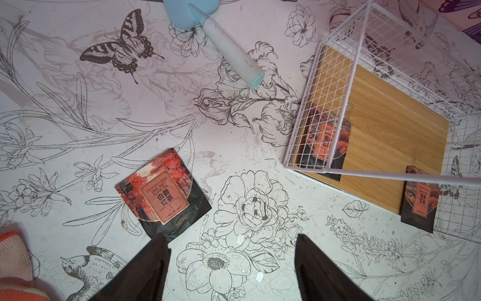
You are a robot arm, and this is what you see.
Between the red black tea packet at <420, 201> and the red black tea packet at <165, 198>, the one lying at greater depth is the red black tea packet at <420, 201>.
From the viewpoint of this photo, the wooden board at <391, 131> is 27.9 centimetres away.
